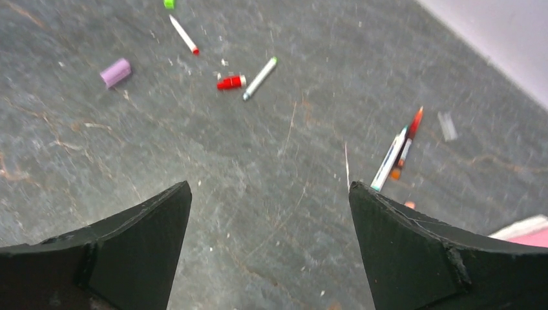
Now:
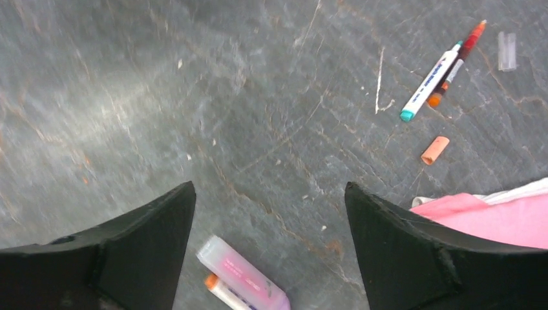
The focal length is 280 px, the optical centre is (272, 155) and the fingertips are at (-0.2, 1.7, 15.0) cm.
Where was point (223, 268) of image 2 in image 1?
out of view
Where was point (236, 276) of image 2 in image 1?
out of view
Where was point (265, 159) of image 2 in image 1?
[267, 243]
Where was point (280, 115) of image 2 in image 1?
[274, 207]
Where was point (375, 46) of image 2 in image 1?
[339, 143]
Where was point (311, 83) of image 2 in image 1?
[294, 179]
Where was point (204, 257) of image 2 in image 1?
out of view
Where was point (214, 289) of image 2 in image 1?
out of view
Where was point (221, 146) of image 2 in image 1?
[234, 237]
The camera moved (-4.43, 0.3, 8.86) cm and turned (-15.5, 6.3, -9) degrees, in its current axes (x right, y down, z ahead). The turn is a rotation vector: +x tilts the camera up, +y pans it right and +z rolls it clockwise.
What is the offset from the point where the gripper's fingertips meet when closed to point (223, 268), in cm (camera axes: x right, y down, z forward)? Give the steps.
Same point in image 1: out of view, so can't triangulate
Estimated depth: about 21.7 cm
Right of the camera = (x - centre x) * depth / focal length = (223 - 272) * 21.7 / 280 = -3.8 cm
Down from the camera = (y - centre y) * depth / focal length = (268 - 155) * 21.7 / 280 = 8.8 cm
From the fingertips = (right, down, depth) - fingertips = (-3.8, 8.8, 21.7) - (-0.2, 1.7, 15.0) = (-3.6, 7.1, 6.7) cm
Between the fingers? no
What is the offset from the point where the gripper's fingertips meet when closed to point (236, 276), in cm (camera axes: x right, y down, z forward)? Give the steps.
Same point in image 1: out of view, so can't triangulate
Estimated depth: about 21.8 cm
Right of the camera = (x - centre x) * depth / focal length = (236 - 272) * 21.8 / 280 = -2.8 cm
Down from the camera = (y - centre y) * depth / focal length = (276 - 155) * 21.8 / 280 = 9.4 cm
From the fingertips = (right, down, depth) - fingertips = (-2.8, 9.4, 21.8) - (-0.2, 1.7, 15.0) = (-2.6, 7.7, 6.8) cm
Between the fingers? no
